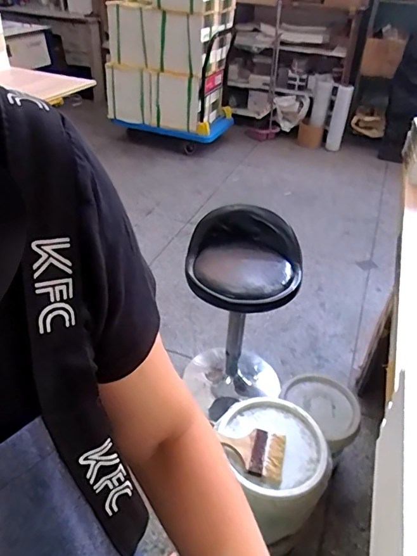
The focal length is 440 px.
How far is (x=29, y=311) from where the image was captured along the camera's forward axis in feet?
0.672

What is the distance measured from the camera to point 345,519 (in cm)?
129.2

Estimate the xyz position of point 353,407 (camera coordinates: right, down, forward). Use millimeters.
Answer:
(442, 394, 1337)

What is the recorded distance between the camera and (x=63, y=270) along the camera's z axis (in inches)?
8.49

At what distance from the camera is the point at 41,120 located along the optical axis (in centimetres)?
21.6

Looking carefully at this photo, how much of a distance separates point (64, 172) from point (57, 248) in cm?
3.7

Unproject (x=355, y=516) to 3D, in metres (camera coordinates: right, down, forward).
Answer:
(0.434, 0.705, 1.299)

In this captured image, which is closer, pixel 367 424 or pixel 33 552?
pixel 33 552

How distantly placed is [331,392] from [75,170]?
1.304 metres

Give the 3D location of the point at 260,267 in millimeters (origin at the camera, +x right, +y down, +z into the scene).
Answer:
(153, -31, 1301)

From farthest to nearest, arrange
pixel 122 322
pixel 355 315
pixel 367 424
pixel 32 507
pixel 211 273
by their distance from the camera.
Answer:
pixel 355 315 > pixel 367 424 > pixel 211 273 > pixel 122 322 > pixel 32 507

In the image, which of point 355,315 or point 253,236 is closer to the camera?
point 253,236

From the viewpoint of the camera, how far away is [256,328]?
6.312 ft

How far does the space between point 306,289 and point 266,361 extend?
552mm

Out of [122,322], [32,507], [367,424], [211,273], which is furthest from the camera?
[367,424]

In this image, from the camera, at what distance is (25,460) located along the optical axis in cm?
20.0

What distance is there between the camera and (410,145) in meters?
1.302

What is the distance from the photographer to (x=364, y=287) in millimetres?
2148

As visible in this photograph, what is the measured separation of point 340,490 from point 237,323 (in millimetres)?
608

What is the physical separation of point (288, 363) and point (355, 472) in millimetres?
493

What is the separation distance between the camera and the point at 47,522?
0.677 feet

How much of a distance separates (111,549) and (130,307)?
137mm

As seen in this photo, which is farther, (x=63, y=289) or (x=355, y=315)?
(x=355, y=315)
